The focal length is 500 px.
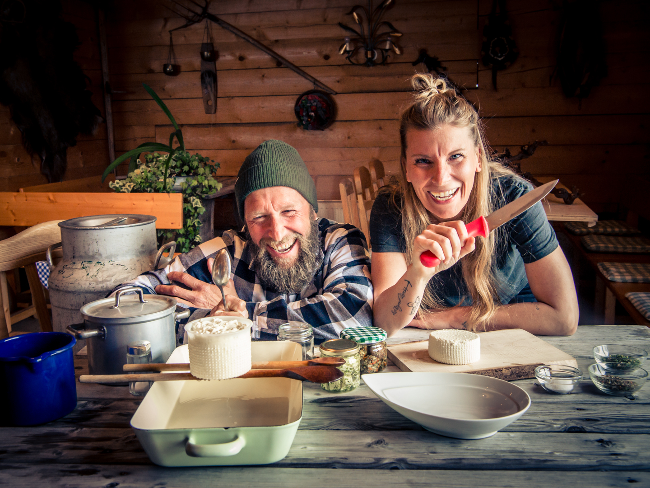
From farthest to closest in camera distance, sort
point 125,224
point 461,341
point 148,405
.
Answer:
1. point 125,224
2. point 461,341
3. point 148,405

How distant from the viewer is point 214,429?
2.49 ft

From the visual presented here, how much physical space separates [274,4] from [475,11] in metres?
1.69

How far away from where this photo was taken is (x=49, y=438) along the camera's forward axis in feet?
2.82

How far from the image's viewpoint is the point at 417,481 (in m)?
0.75

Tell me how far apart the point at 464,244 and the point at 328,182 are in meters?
3.33

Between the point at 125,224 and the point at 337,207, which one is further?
the point at 337,207

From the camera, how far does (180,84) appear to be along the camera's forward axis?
453 cm

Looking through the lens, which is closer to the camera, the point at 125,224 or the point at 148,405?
the point at 148,405

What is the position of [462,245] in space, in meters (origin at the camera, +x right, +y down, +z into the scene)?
(0.34, 0.00, 1.23)

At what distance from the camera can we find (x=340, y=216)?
4.34 m

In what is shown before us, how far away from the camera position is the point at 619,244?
3273 millimetres

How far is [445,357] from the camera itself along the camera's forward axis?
110 cm

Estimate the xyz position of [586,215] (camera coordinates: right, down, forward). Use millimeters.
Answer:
(1492, -161, 2872)

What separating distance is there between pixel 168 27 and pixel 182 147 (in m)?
2.05

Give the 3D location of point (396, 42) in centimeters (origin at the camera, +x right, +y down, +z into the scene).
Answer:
(59, -169, 418)

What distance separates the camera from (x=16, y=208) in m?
3.06

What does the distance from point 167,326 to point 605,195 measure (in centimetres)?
411

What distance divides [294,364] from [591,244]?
119 inches

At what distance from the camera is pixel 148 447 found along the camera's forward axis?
2.51ft

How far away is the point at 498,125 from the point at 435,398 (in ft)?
12.1

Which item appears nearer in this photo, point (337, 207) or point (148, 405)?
point (148, 405)

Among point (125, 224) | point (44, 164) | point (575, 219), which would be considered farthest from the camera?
point (44, 164)
